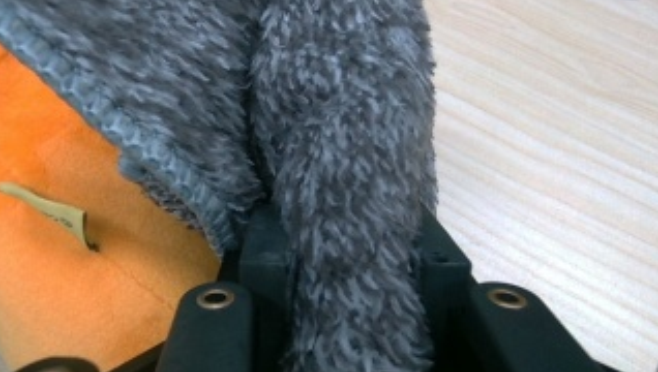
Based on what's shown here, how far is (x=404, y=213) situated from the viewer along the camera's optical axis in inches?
3.22

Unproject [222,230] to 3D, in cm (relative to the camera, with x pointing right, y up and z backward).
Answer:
(-2.2, -0.9, -9.2)

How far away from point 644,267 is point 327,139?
0.617ft

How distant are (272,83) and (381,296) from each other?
4.7 cm

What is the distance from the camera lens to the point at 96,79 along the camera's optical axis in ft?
0.252

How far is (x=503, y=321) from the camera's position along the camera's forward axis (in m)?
0.068

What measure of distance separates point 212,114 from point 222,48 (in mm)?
14

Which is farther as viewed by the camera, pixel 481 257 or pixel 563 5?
pixel 563 5

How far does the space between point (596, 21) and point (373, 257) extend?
265mm

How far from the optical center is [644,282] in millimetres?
201

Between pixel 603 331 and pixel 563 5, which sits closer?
pixel 603 331

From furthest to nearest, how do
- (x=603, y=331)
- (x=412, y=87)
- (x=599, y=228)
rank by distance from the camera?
1. (x=599, y=228)
2. (x=603, y=331)
3. (x=412, y=87)

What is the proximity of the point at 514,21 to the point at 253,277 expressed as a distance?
0.250 m

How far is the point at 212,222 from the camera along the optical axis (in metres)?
0.090

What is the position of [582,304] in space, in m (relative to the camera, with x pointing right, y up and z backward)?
(0.105, -0.050, -0.193)

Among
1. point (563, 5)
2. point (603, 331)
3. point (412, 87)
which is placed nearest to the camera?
point (412, 87)

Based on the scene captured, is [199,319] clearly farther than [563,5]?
No

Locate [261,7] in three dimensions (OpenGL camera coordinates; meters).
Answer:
(-0.014, 0.038, -0.096)

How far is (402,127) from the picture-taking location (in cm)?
8.5

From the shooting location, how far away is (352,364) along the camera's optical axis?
70 mm

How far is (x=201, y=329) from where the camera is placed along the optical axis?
0.208 feet

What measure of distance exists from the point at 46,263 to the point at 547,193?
0.672 feet

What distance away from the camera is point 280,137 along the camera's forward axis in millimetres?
92
